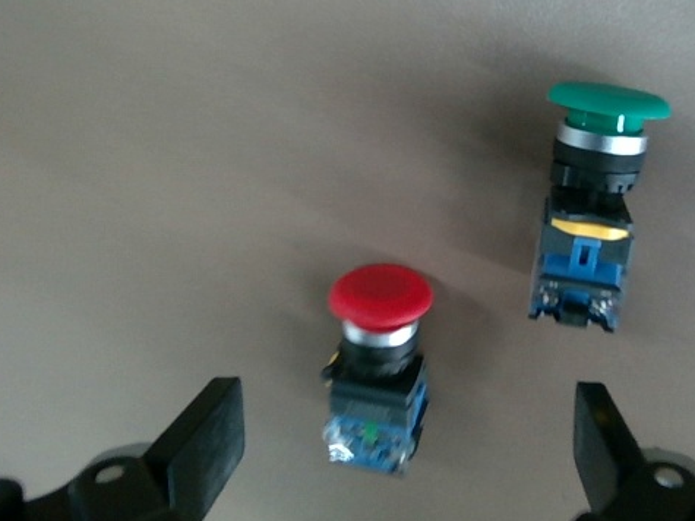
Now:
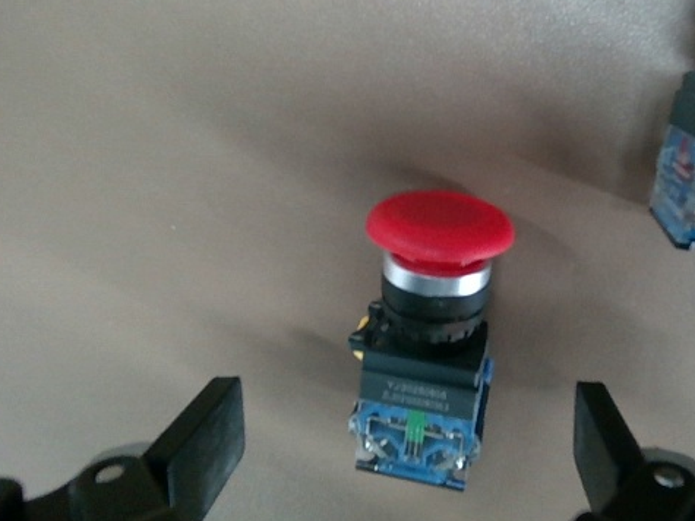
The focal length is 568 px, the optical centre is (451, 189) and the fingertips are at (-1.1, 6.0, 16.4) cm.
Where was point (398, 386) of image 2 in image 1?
[355, 404]
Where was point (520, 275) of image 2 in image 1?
[446, 321]
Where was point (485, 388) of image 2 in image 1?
[422, 402]
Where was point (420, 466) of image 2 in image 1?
[373, 460]
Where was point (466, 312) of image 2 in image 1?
[398, 356]
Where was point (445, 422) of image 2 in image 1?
[389, 429]
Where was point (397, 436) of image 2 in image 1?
[356, 440]
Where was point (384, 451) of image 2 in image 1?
[348, 450]
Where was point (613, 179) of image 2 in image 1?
[506, 256]
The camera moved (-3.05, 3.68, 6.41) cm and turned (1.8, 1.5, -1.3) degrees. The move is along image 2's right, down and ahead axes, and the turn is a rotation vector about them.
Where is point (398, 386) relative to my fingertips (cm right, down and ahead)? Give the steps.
Match in image 1: (355, 404)
Lens distortion: small
Without the rotation = (355, 404) rotated by (-1.8, -1.5, 1.3) degrees = (333, 423)
Shift in x = 333 - 398 = -65 px
Pixels from centre = 333 - 451 = -118 px
Depth = (focal length × move right - pixels from centre × move ahead) / shift = (568 × (-3.05) - (-118) × 6.41) / (-65) = (-1732.4 - (-756.38)) / (-65) = -976.02 / (-65) = 15.0 cm
Right of the camera = (x - centre x) × depth / focal length = (398 - 451) × 15.0 / 568 = -1.4 cm
Down from the camera = (y - centre y) × depth / focal length = (386 - 189) × 15.0 / 568 = 5.2 cm
Offset = (right, down, depth) - fingertips = (-1.4, 5.2, 15.0) - (-1.1, 6.0, 16.4) = (-0.3, -0.8, -1.4) cm
Between the fingers? yes
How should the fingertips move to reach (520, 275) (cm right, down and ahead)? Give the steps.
Match in image 1: (446, 321)
Lens distortion: small
Without the rotation = (446, 321) rotated by (-1.8, -1.5, 1.3) degrees = (428, 340)
Shift in x = 428 - 520 = -92 px
Pixels from centre = 428 - 451 = -23 px
Depth = (focal length × move right - pixels from centre × move ahead) / shift = (568 × (-3.05) - (-23) × 6.41) / (-92) = (-1732.4 - (-147.43)) / (-92) = -1584.97 / (-92) = 17.2 cm
Right of the camera = (x - centre x) × depth / focal length = (520 - 451) × 17.2 / 568 = 2.1 cm
Down from the camera = (y - centre y) × depth / focal length = (275 - 189) × 17.2 / 568 = 2.6 cm
Offset = (right, down, depth) - fingertips = (2.1, 2.6, 17.2) - (-1.1, 6.0, 16.4) = (3.2, -3.4, 0.8) cm
Between the fingers? no
